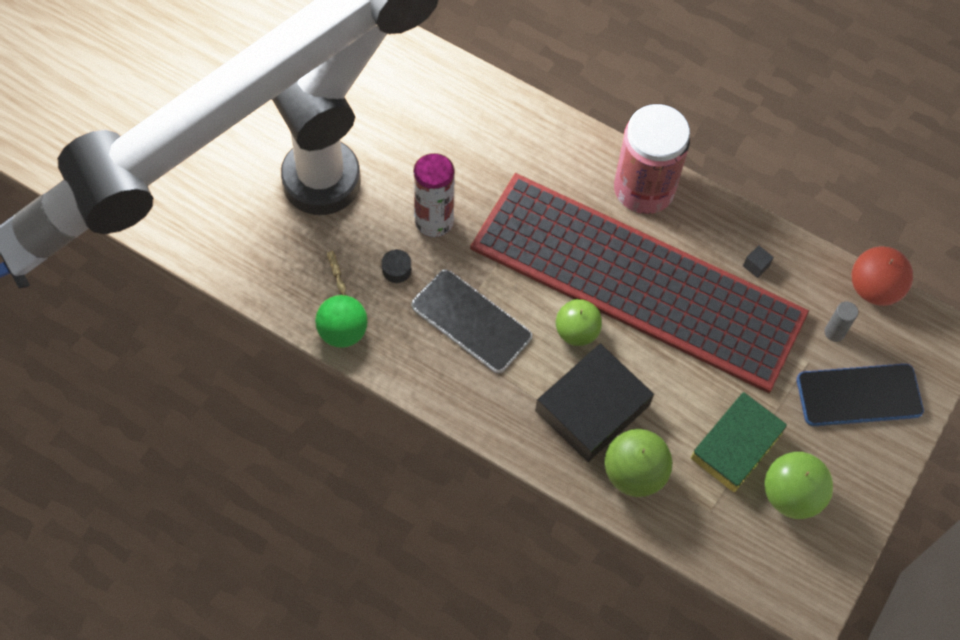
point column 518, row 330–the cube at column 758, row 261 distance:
1.1 ft
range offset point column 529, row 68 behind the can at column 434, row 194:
4.4 ft
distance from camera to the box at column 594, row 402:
5.7 ft
